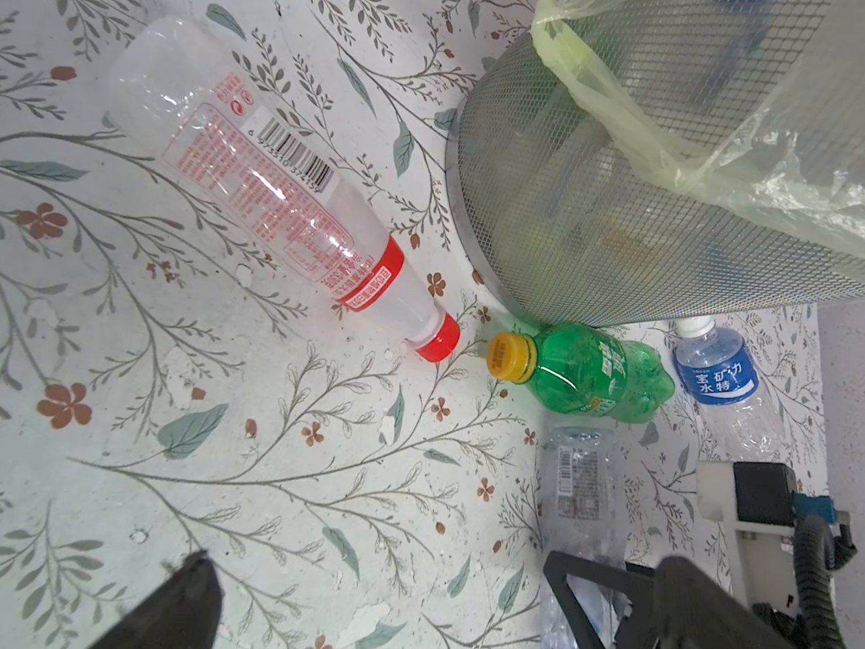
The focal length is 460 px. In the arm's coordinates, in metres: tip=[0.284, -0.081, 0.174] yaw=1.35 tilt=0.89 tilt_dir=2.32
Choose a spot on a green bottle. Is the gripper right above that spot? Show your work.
Green bottle: at (589, 373)
Where the gripper would land: (255, 494)
Offset right in the picture ~ 0.195 m
Offset up in the picture ~ 0.063 m
Picture right, in the arm's axes = (cos(yaw), sin(yaw)) = (cos(1.35), sin(1.35)) = (0.219, 0.976)
Picture up, in the arm's axes = (-sin(yaw), cos(yaw)) = (-0.976, 0.219)
Move = offset right * picture right + offset up * picture up = 0.195 * (0.219, 0.976) + 0.063 * (-0.976, 0.219) = (-0.019, 0.204) m
Goal = tip + move = (0.284, -0.081) + (-0.019, 0.204) = (0.265, 0.123) m
Length of the move = sqrt((-0.019)**2 + 0.204**2) = 0.205 m
Lined up (within 0.02 m)? 0.205 >= 0.02, so no
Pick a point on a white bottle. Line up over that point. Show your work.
White bottle: at (181, 102)
Where the gripper would land: (255, 494)
Offset right in the picture ~ -0.054 m
Offset up in the picture ~ 0.148 m
Picture right, in the arm's axes = (cos(yaw), sin(yaw)) = (cos(1.35), sin(1.35)) = (0.219, 0.976)
Picture up, in the arm's axes = (-sin(yaw), cos(yaw)) = (-0.976, 0.219)
Move = offset right * picture right + offset up * picture up = -0.054 * (0.219, 0.976) + 0.148 * (-0.976, 0.219) = (-0.156, -0.020) m
Goal = tip + move = (0.284, -0.081) + (-0.156, -0.020) = (0.128, -0.101) m
Length of the move = sqrt((-0.156)**2 + (-0.020)**2) = 0.157 m
Lined up to begin with (within 0.02 m)? 0.157 >= 0.02, so no
